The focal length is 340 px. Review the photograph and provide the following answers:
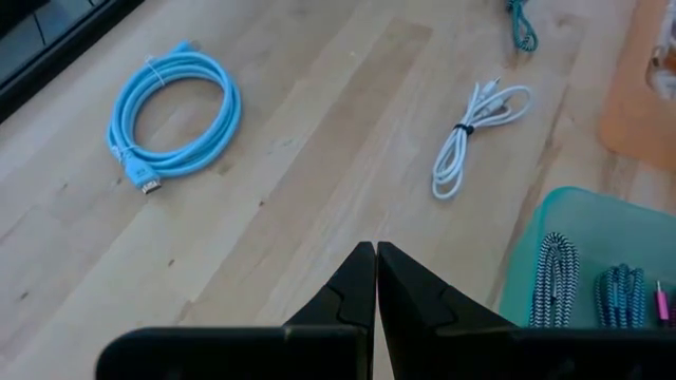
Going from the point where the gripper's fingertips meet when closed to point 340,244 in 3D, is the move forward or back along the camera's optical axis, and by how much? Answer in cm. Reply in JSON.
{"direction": "forward", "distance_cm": 16.1}

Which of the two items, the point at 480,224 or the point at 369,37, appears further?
the point at 369,37

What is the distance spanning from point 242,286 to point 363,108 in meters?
0.193

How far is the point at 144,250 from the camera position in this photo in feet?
0.916

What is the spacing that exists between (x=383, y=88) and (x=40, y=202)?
33.5 cm

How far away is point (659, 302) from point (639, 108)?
0.573ft

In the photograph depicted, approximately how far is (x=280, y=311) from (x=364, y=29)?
305 millimetres

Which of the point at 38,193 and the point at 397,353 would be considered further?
the point at 38,193

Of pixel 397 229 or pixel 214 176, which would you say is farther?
pixel 214 176

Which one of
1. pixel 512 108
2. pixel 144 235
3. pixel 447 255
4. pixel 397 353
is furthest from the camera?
pixel 512 108

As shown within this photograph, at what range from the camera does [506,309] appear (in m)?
0.240

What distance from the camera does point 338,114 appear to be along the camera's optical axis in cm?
32.7

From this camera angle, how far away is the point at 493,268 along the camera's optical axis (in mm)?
254

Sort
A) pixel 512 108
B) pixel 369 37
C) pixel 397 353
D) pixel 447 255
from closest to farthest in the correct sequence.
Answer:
pixel 397 353 < pixel 447 255 < pixel 512 108 < pixel 369 37

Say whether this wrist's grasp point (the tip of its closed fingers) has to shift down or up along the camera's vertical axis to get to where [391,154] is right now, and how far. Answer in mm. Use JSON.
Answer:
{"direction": "up", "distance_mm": 53}

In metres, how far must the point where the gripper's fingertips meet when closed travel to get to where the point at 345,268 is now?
0.027

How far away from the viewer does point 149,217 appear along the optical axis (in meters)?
0.292

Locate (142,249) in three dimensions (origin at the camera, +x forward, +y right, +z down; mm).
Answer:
(280, -164, 46)

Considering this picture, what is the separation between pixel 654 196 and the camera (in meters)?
0.268

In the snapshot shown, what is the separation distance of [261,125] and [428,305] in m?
0.291

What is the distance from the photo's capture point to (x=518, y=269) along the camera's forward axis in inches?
9.90

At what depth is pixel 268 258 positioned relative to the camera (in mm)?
270

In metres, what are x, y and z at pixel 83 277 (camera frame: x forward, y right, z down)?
(0.273, -0.207, 0.068)

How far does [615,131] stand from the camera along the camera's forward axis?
0.971 ft

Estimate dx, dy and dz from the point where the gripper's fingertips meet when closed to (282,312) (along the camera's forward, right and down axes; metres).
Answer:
(0.141, -0.053, 0.069)

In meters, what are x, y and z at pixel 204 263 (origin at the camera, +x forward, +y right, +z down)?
(0.271, -0.109, 0.056)

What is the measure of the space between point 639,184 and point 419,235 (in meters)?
0.184
